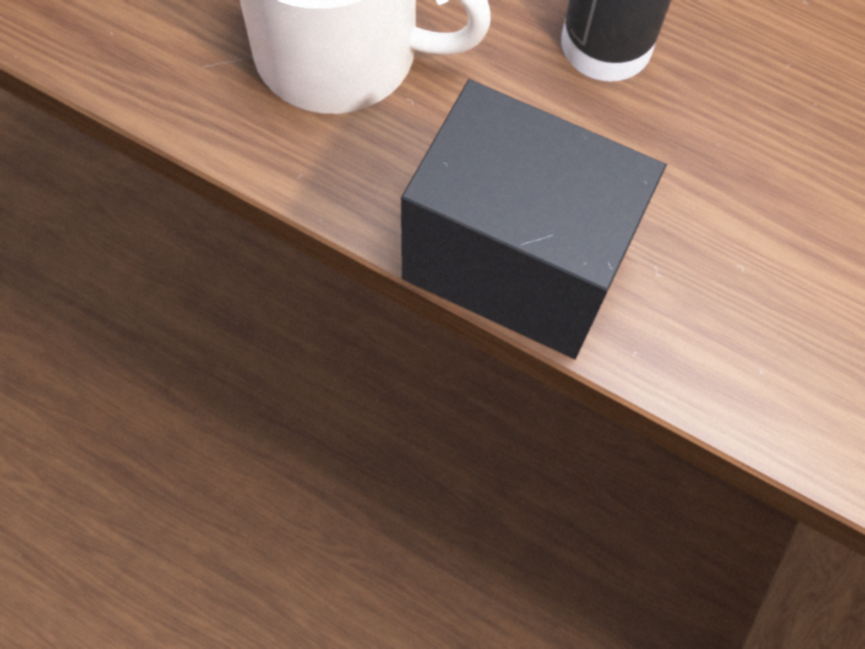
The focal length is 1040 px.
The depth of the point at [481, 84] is 425 mm.
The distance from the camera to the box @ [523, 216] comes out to 404 mm.
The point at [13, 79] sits 523 mm from the camera.
